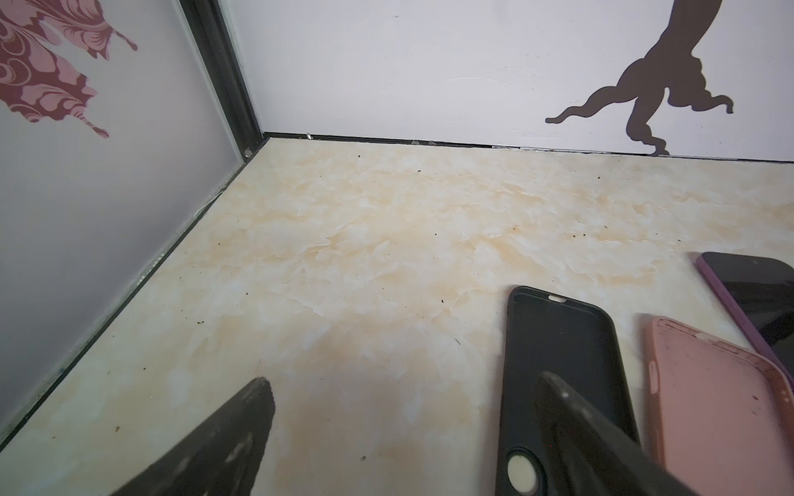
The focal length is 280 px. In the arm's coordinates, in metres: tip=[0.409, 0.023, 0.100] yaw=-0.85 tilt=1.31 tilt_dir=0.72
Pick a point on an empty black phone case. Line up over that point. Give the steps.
Empty black phone case: at (559, 343)
Where the gripper would land: (398, 465)
Gap right in the picture ~ 0.116 m
Gap up in the picture ~ 0.064 m
Picture right, in the arm's axes = (cos(yaw), sin(yaw)) = (cos(-0.85), sin(-0.85)) = (0.660, -0.751)
Picture up, in the arm's axes = (-sin(yaw), cos(yaw)) = (0.751, 0.660)
Move = gap right * picture right + gap up * picture up = 0.116 * (0.660, -0.751) + 0.064 * (0.751, 0.660) = (0.125, -0.045) m
Target = tip + move = (0.409, 0.023) + (0.125, -0.045) = (0.534, -0.022) m
Distance to move = sqrt(0.125**2 + (-0.045)**2) = 0.133 m
Lined up before moving (within 0.02 m)? 0.133 >= 0.02, so no
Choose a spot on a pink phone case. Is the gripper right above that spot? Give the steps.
Pink phone case: at (708, 386)
Where the gripper would land: (398, 465)
Gap right in the picture ~ 0.208 m
Gap up in the picture ~ 0.037 m
Picture right, in the arm's axes = (cos(yaw), sin(yaw)) = (cos(-0.85), sin(-0.85)) = (0.660, -0.751)
Picture up, in the arm's axes = (-sin(yaw), cos(yaw)) = (0.751, 0.660)
Move = gap right * picture right + gap up * picture up = 0.208 * (0.660, -0.751) + 0.037 * (0.751, 0.660) = (0.165, -0.132) m
Target = tip + move = (0.409, 0.023) + (0.165, -0.132) = (0.574, -0.109) m
Distance to move = sqrt(0.165**2 + (-0.132)**2) = 0.211 m
Lined up (within 0.02 m)? 0.211 >= 0.02, so no
